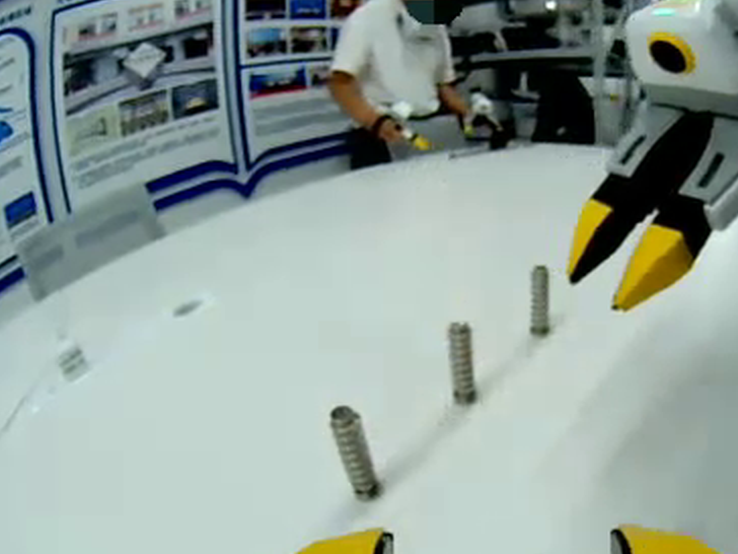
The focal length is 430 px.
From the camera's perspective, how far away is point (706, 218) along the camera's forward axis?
0.526 feet

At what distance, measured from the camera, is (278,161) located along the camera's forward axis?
2.445m

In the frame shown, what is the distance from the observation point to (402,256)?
0.559 m

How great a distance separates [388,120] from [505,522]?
138.6 centimetres

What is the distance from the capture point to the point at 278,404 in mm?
312

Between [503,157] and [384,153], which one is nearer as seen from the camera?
[503,157]

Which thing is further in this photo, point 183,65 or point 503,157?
point 183,65

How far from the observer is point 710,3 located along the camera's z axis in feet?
0.429

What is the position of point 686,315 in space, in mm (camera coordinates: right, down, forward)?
(293, 30, 320)

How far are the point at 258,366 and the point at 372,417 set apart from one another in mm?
134

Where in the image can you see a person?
[400, 65]

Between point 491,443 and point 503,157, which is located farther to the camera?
point 503,157

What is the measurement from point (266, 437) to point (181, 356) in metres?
0.185

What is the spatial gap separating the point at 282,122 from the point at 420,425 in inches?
94.77

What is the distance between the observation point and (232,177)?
2.289m

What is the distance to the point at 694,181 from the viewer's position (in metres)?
0.167

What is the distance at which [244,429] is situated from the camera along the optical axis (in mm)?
293

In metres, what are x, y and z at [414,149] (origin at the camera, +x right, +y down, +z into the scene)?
(0.150, -0.475, 1.550)
